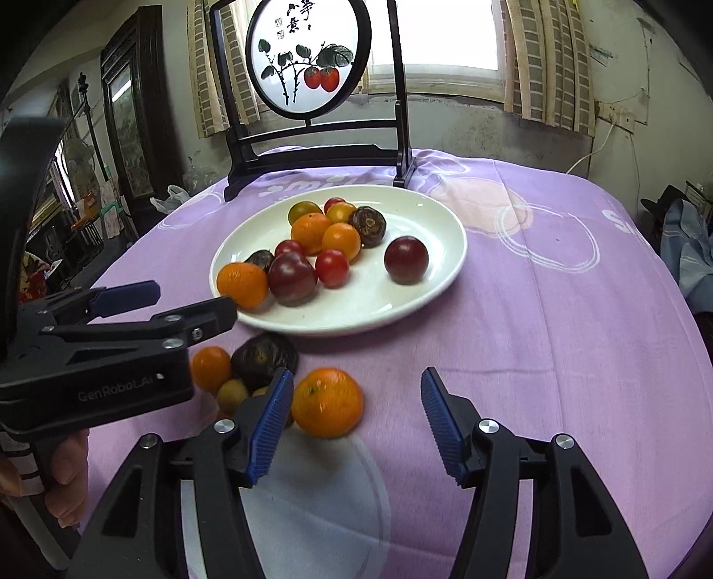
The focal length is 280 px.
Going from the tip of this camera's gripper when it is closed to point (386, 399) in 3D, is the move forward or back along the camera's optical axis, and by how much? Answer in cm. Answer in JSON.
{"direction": "forward", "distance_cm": 4.1}

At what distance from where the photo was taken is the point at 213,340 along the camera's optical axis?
0.719ft

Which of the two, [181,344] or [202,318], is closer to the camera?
[181,344]

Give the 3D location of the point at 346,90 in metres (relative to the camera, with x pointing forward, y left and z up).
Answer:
(0.318, 0.016, 0.318)

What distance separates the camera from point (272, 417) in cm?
9.1

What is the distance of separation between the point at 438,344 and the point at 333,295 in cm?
9.7

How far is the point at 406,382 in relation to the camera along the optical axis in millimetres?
177

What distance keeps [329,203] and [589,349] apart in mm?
317

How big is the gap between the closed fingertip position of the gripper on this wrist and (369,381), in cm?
5.5

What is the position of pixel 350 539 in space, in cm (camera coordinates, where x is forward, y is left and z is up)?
(10.8, 0.4, -12.8)

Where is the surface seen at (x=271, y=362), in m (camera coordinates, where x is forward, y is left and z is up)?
(0.177, 0.059, -0.040)

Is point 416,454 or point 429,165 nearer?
point 416,454

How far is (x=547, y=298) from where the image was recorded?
0.210 m

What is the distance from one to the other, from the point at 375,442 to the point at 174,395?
0.387 feet

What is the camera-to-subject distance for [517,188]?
1.165 ft

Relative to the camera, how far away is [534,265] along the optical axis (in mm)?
240

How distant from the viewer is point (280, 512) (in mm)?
121

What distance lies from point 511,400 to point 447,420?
105 mm

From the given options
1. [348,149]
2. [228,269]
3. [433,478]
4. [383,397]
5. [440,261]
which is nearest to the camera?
[433,478]

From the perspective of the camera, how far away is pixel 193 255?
326 mm

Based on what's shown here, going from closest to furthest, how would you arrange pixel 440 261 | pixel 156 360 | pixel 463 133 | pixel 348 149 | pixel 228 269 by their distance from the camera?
1. pixel 156 360
2. pixel 228 269
3. pixel 440 261
4. pixel 348 149
5. pixel 463 133

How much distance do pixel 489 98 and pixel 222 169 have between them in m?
1.319

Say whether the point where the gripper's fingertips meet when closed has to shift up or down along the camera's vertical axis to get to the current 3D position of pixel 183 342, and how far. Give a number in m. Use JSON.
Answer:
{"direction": "up", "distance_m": 0.024}

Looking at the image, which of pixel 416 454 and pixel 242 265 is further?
pixel 242 265

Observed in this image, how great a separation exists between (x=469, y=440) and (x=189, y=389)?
92mm

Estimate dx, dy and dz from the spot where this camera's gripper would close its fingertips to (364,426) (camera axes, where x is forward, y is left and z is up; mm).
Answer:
(30, -3, -40)

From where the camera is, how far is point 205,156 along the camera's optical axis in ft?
3.898
